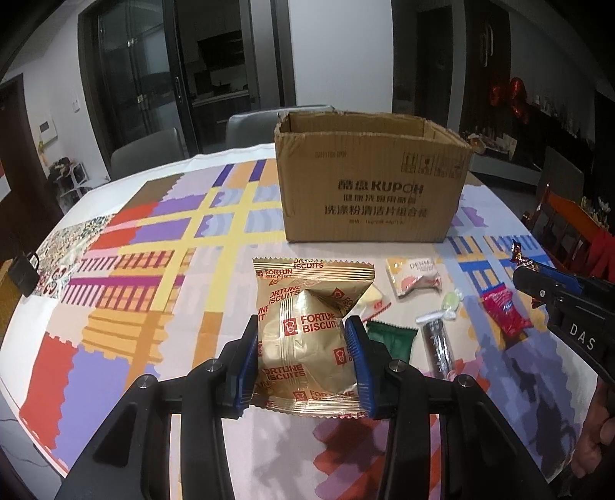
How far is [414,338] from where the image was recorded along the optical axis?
21.1 centimetres

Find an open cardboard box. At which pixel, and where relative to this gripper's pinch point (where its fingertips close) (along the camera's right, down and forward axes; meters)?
(371, 192), offset (0.079, -0.115, 0.132)

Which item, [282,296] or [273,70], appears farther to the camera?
[273,70]

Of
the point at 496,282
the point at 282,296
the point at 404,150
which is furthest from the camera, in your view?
the point at 496,282

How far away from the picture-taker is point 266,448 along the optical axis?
15.3 centimetres

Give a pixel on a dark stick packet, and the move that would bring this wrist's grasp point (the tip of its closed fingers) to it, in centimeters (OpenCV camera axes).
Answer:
[438, 342], offset (13.1, 4.4, 6.3)

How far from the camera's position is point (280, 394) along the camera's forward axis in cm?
9.1

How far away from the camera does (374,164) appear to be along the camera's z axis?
0.235m

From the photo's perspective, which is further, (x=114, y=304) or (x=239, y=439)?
(x=114, y=304)

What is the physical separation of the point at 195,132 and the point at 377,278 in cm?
169.0

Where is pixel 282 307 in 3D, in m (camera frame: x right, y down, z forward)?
(-0.010, 0.020, 0.102)

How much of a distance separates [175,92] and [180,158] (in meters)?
0.905

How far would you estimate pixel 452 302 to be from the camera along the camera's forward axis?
232mm

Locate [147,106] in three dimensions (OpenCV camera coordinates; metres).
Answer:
(-1.140, -1.128, 1.153)

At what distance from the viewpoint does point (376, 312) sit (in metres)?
0.242

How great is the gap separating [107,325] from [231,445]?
246 millimetres

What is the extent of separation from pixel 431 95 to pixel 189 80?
359.5 cm

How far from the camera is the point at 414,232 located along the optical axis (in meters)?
0.302

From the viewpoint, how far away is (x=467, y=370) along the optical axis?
182 mm
